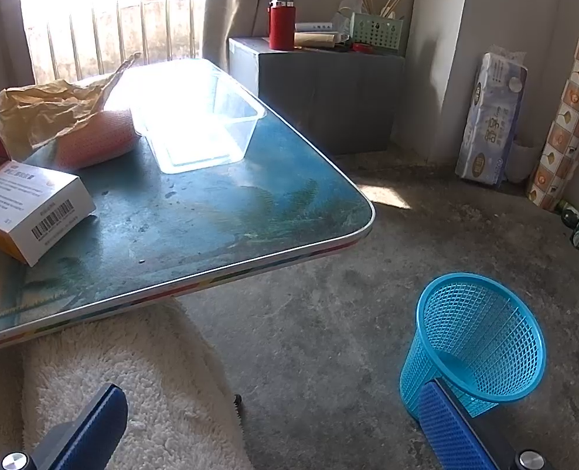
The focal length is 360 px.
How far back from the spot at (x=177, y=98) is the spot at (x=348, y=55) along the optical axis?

The spot at (x=348, y=55) is farther from the camera than the spot at (x=177, y=98) by 63.9 cm.

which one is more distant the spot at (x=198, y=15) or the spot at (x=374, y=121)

Of the spot at (x=198, y=15) and the spot at (x=374, y=121), the one farther from the camera is the spot at (x=198, y=15).

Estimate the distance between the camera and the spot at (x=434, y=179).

Looking through the camera, the spot at (x=434, y=179) is about 128.5 cm away.

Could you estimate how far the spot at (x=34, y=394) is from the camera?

The estimated depth of the spot at (x=34, y=394) from the camera is 14.7 cm.

